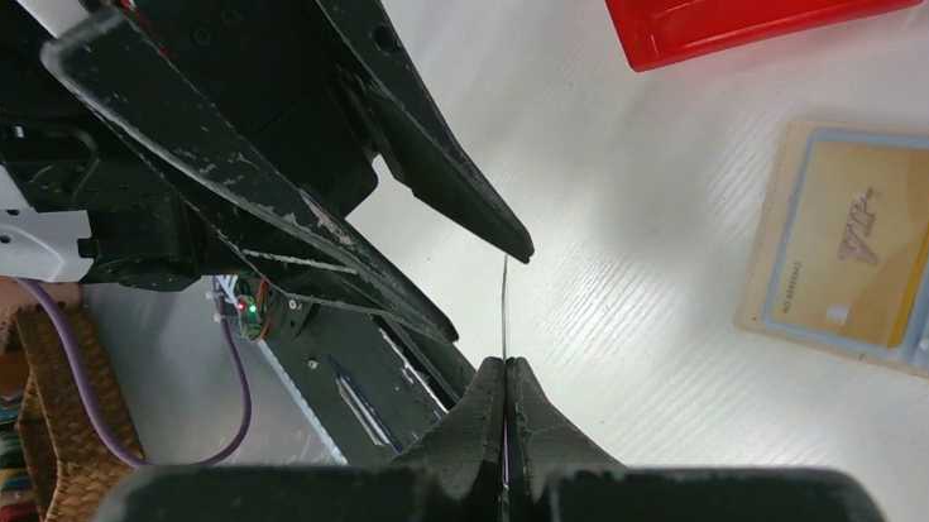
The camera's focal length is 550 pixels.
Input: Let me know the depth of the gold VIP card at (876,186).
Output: 24.4 cm
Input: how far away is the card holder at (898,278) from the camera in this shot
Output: 24.1 cm
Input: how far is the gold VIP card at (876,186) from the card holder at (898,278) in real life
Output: 4.2 cm
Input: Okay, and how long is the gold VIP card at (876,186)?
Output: 8.7 cm
